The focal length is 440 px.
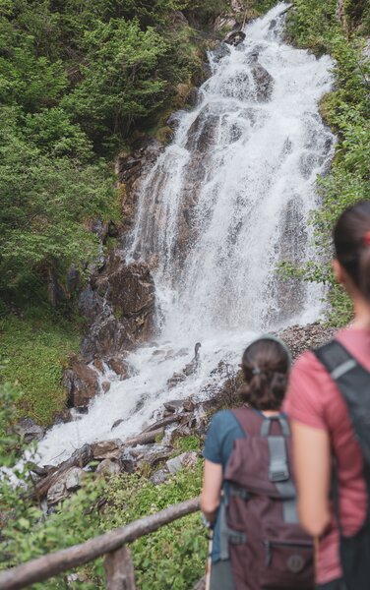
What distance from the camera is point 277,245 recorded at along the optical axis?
1348 cm

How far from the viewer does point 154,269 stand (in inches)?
587

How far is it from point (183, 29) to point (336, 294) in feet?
61.6

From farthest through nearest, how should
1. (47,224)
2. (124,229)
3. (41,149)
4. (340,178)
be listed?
(124,229), (41,149), (47,224), (340,178)

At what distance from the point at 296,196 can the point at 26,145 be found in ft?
26.8

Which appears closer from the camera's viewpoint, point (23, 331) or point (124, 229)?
point (23, 331)

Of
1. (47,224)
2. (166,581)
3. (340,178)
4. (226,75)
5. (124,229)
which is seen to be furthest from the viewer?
(226,75)

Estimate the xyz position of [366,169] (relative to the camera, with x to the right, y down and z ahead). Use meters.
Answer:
(2.50, -1.73, 6.03)

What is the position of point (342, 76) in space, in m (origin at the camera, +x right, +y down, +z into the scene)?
(5.28, -7.32, 14.63)

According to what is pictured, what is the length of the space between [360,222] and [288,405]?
0.60m

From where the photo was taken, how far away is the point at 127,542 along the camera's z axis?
8.39 ft

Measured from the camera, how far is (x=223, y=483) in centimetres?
187

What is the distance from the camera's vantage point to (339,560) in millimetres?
1301

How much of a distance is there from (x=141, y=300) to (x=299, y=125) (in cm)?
863

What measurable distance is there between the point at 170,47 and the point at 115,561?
18.9 meters

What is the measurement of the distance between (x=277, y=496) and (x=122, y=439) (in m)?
7.99

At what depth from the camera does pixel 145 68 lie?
645 inches

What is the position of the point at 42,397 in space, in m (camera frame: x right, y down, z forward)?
(-3.44, 2.49, 10.60)

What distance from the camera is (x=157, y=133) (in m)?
18.1

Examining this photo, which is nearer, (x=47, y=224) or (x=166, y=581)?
(x=166, y=581)

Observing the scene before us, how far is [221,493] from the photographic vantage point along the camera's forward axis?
1964mm

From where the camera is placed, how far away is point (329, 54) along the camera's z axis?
18.4 meters

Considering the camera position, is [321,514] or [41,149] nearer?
[321,514]
